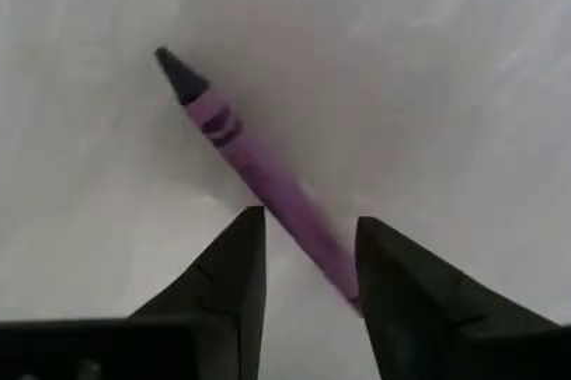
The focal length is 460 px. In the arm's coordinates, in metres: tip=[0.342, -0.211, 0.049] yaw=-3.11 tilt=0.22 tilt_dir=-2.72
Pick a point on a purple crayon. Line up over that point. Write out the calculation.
Purple crayon: pixel (249, 168)
Going straight down, the gripper lands at: (309, 220)
Gap right in the picture ≈ -0.016 m
Gap up in the picture ≈ 0.014 m
Picture right, in the arm's axes = (cos(yaw), sin(yaw)) = (cos(-3.11), sin(-3.11)) = (-1.000, -0.032)
Picture up, in the arm's axes = (-sin(yaw), cos(yaw)) = (0.032, -1.000)
Move = gap right * picture right + gap up * picture up = -0.016 * (-1.000, -0.032) + 0.014 * (0.032, -1.000) = (0.016, -0.013) m
Goal = tip + move = (0.342, -0.211) + (0.016, -0.013) = (0.358, -0.224) m
Length of the move = sqrt(0.016^2 + (-0.013)^2) = 0.021 m
Lined up to begin with (within 0.02 m)? 0.021 >= 0.02, so no
